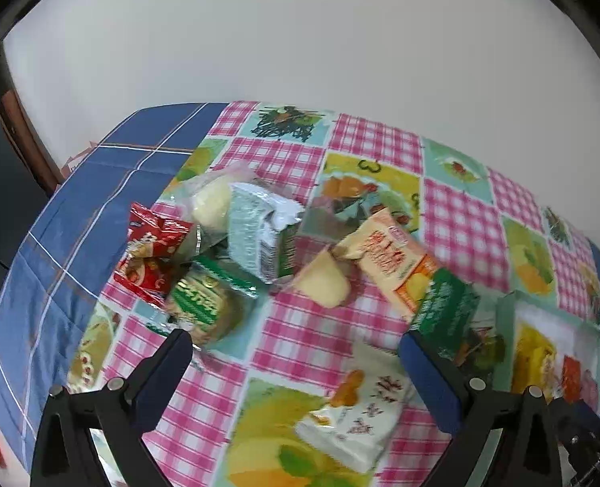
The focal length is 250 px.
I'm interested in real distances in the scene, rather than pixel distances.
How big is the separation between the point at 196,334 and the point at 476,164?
0.421 meters

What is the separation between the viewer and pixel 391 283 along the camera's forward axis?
18.0 centimetres

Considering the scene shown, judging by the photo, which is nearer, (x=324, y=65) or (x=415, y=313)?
(x=415, y=313)

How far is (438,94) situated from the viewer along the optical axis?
0.837 ft

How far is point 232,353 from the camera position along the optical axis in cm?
16.9

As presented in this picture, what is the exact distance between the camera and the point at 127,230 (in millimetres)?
230

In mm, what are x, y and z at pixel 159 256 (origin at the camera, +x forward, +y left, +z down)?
(177, 115, 9)

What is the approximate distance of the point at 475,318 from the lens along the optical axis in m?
0.185

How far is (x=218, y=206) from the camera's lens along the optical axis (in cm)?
18.8

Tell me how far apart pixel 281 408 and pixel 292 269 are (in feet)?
0.359

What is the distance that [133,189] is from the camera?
0.874ft

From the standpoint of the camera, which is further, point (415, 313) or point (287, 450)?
point (415, 313)

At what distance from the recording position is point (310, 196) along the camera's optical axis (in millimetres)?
249

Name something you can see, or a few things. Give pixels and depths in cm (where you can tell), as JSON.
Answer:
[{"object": "plain white wall", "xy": [296, 47]}, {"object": "red crinkled bag", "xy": [152, 251], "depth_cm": 16.9}, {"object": "orange-and-cream packet", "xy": [392, 259], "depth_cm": 18.1}, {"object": "dark green foil packet", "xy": [446, 311], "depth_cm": 14.9}, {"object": "pink-checked fruit-print oilcloth", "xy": [296, 347], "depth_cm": 17.4}]

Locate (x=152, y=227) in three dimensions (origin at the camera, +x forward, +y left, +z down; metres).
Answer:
(0.181, 0.125, -0.015)

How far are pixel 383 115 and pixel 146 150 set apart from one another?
36.5cm

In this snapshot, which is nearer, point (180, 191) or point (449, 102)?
point (180, 191)

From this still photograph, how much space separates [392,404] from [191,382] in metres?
0.149
